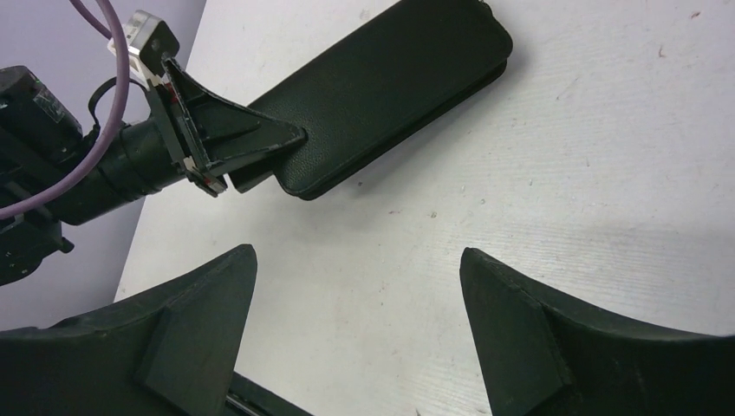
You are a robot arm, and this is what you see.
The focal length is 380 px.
Input: depth of the point at (40, 134)
Report lengths in centimeters. Reply in plain English.
Output: It's roughly 25.5 cm from the lens.
Input: I'm wondering how far the point at (68, 60) is from the point at (387, 69). Report lengths in centimeters. Reply in plain English.
Output: Best guess: 66.4 cm.
Input: How far off is the point at (445, 145) from the point at (390, 326) in centimeters? Reply in plain English.
Output: 16.4 cm or so.
Input: Could you estimate how far the point at (445, 145) is from the camera in centimeters? Reply in plain English.
Output: 33.3 cm, roughly.
